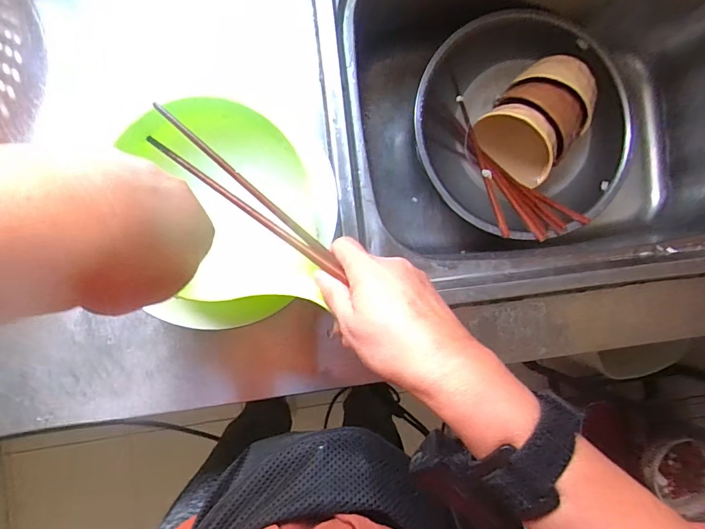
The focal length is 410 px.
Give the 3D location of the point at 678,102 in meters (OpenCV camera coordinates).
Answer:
(0.474, -0.236, 0.604)

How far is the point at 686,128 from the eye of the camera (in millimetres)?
599

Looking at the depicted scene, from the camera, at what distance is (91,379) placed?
0.382 m

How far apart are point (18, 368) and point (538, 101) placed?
0.622 metres

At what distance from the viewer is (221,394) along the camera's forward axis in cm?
39.8

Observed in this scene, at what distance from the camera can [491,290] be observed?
431 mm

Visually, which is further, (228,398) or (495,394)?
(228,398)

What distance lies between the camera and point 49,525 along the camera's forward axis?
3.585 feet

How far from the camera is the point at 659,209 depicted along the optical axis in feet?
2.009

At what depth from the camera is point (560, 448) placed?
0.676 ft

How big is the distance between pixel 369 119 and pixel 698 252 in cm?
43.7

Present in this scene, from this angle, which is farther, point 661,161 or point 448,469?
point 661,161

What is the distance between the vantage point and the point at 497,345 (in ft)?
1.435

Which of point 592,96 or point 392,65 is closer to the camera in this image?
point 592,96

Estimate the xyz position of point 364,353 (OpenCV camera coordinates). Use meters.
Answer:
(0.007, 0.053, 0.246)

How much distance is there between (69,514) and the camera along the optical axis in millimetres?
1121

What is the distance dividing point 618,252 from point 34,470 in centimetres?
141.3

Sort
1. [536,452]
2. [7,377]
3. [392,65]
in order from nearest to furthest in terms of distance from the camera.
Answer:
[536,452] < [7,377] < [392,65]

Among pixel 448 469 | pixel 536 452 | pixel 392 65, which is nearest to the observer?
pixel 536 452

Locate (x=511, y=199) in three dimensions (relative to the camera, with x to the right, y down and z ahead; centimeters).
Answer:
(21.2, -8.7, 55.2)

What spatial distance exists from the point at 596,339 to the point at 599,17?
0.424m

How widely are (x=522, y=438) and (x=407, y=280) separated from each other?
0.106 m

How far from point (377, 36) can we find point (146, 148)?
0.386m
